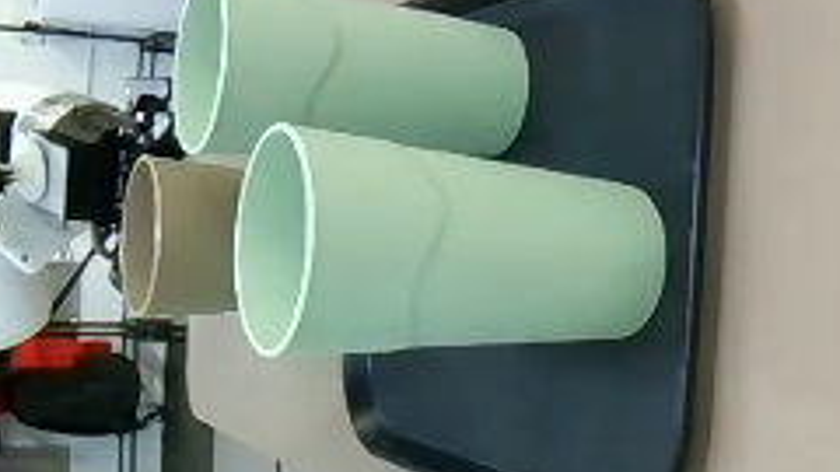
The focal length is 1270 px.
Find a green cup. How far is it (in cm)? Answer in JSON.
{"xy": [365, 242], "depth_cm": 43.9}
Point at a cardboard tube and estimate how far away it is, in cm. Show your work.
Location: (180, 204)
Edge pixels: (175, 315), (184, 161)
Size in pixels = sqrt((184 - 175)^2 + (315 - 161)^2) = 154 px
True size: about 8.0 cm
Distance from the camera = focal length * true size / size in pixels = 1270 * 8.0 / 154 = 66.0 cm
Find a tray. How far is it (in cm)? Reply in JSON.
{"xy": [568, 435], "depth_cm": 57.5}
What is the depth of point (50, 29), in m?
4.061
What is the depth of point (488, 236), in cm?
46.6
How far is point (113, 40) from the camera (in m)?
4.132
